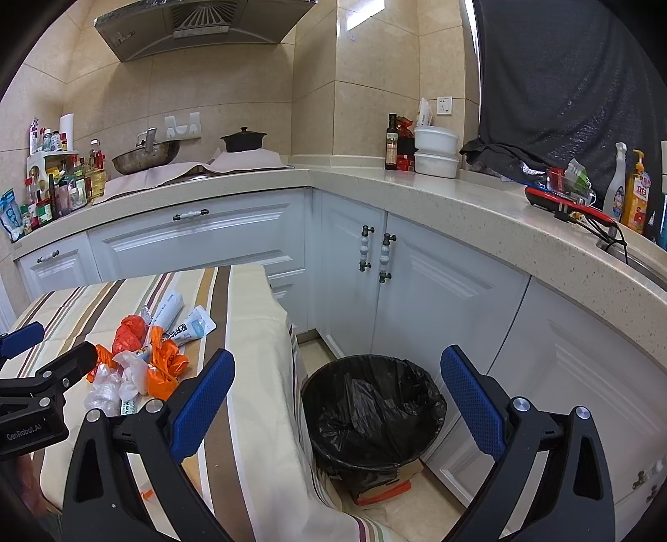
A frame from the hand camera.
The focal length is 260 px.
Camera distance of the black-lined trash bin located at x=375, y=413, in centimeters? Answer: About 49.3 cm.
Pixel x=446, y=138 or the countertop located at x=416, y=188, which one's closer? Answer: The countertop located at x=416, y=188.
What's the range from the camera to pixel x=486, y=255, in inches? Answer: Depth: 13.8 in.
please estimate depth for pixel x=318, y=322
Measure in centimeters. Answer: About 108.4 cm.
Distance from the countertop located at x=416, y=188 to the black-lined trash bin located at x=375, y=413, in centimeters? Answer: Roughly 45.9 cm.
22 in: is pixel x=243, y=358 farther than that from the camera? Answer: no
